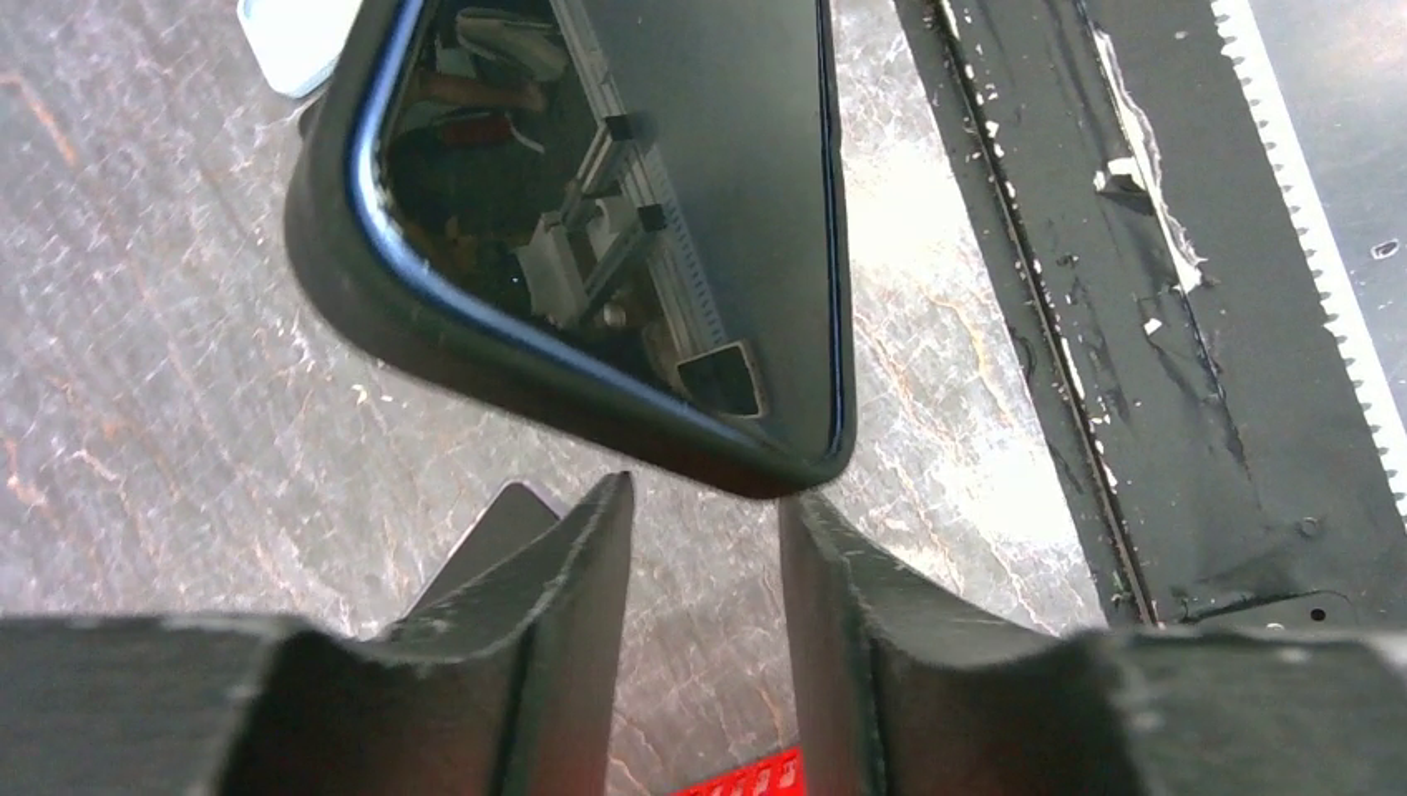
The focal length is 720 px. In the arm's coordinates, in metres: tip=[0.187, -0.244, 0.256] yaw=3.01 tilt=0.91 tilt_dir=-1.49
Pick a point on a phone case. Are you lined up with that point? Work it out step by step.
Phone case: pixel (452, 340)
Going straight down, the gripper lands at: (826, 433)
Offset right in the image ≈ 0.002 m
Offset up in the image ≈ 0.024 m
Image right, in the arm's axes = (cos(yaw), sin(yaw)) = (cos(3.01), sin(3.01)) = (-0.991, 0.131)
Image up, in the arm's axes = (-sin(yaw), cos(yaw)) = (-0.131, -0.991)
Move = offset right × image right + offset up × image up = 0.002 × (-0.991, 0.131) + 0.024 × (-0.131, -0.991) = (-0.005, -0.024) m
Target = tip + move = (0.187, -0.244) + (-0.005, -0.024) = (0.182, -0.268) m
Length of the move = √((-0.005)² + (-0.024)²) = 0.025 m
Lined up (within 0.02 m)? 0.025 ≥ 0.02, so no
